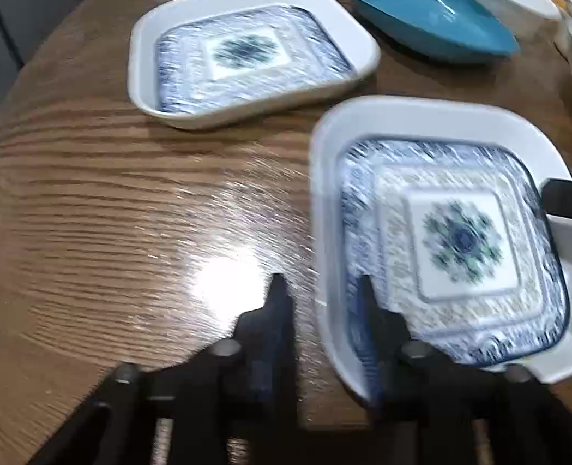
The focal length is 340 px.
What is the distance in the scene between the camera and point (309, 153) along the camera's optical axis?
0.166 metres

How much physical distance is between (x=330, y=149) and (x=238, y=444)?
13.7cm

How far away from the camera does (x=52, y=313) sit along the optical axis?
0.130 meters

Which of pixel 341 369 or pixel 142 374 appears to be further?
pixel 341 369

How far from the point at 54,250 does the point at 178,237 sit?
0.073m

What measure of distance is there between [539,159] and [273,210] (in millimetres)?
154

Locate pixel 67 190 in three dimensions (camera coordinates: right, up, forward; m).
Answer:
(-0.124, 0.020, 0.159)

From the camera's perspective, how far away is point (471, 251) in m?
0.138

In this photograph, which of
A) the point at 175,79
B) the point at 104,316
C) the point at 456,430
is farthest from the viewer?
the point at 175,79

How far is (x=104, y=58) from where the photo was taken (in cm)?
21.2

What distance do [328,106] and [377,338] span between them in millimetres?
138

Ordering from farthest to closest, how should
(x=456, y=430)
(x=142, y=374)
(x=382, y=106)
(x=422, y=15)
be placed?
(x=422, y=15), (x=382, y=106), (x=142, y=374), (x=456, y=430)

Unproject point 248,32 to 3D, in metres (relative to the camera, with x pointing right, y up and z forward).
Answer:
(-0.031, 0.143, 0.210)

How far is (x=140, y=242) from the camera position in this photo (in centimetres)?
14.6

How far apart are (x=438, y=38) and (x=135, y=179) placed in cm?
20.2

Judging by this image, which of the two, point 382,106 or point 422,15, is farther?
point 422,15

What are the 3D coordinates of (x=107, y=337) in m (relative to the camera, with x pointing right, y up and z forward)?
(-0.079, -0.047, 0.127)

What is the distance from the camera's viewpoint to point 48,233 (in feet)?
0.485

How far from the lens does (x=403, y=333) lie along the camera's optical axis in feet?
0.290

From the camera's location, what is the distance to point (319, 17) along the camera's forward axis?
21.5cm

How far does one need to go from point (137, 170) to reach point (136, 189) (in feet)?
0.041

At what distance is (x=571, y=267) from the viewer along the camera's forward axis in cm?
12.7

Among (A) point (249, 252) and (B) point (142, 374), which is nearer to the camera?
(B) point (142, 374)
